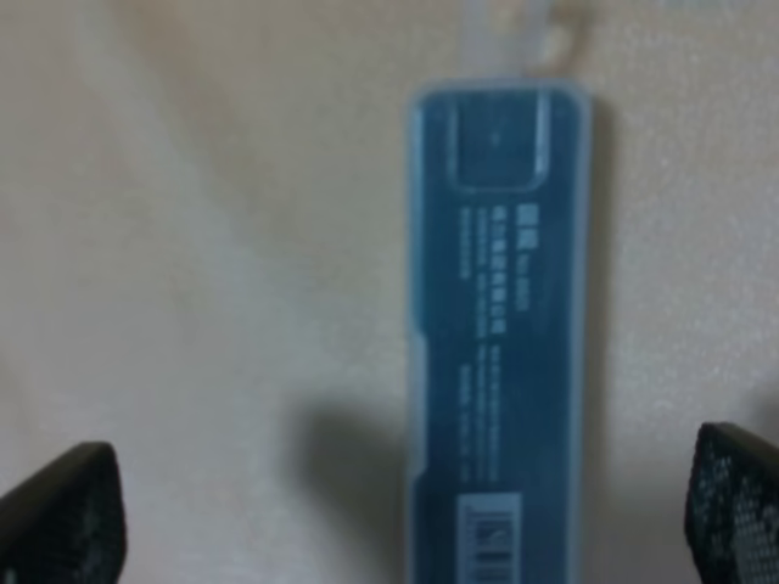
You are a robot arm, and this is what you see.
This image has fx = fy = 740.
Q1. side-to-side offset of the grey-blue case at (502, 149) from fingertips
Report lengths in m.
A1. 0.019 m right.

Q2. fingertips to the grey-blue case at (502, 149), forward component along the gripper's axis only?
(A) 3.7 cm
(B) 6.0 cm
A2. A

